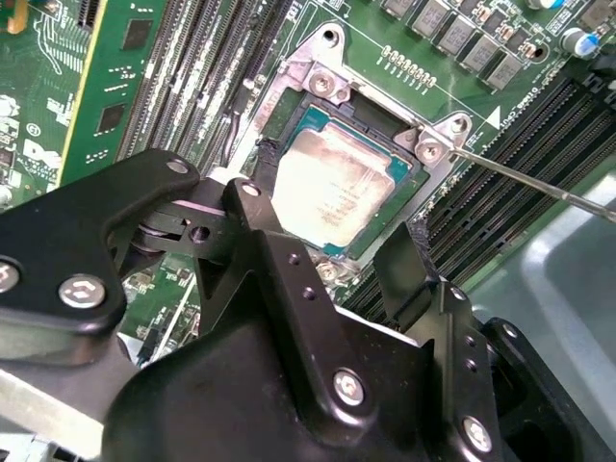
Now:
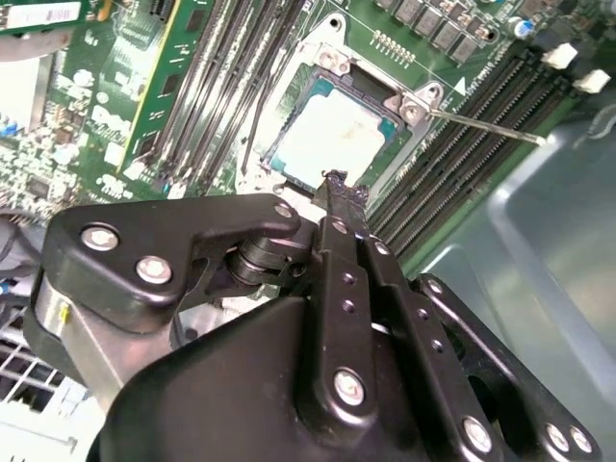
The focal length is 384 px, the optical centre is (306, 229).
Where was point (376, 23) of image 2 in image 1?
[386, 36]
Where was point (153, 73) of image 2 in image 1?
[79, 106]
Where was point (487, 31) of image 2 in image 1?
[534, 47]
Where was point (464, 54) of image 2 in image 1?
[503, 78]
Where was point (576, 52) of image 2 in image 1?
out of view
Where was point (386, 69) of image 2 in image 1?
[398, 96]
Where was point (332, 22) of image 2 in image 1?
[326, 35]
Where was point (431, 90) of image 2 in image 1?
[456, 123]
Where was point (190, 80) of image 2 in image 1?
[141, 108]
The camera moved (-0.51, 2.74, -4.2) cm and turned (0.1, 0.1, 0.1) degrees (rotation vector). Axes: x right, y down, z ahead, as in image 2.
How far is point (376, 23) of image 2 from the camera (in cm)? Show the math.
In image 1: (386, 36)
Lens distortion: small
With the camera's turn undone = (386, 36) rotated by (-0.1, -0.1, -0.1) degrees = (385, 37)
Disparity in y = 37 - 23 = 14 px
Pixels from centre = 37 - 229 = -192 px
Depth = (focal length * move down - pixels from centre * move ahead) / disparity = (384 * 2.74 - (-192) * (-4.2)) / 14 = (1052.16 - 806.4) / 14 = 245.76 / 14 = 17.6 cm
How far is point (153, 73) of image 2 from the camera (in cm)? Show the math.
In image 1: (79, 106)
Lens distortion: small
With the camera's turn undone = (79, 106) rotated by (-0.1, -0.1, -0.1) degrees = (78, 107)
Disparity in x = 78 - 153 = -75 px
Pixels from centre = 78 - 306 = -228 px
Depth = (focal length * move right - pixels from centre * move ahead) / disparity = (384 * (-0.51) - (-228) * (-4.2)) / (-75) = (-195.84 - 957.6) / (-75) = -1153.44 / (-75) = 15.4 cm
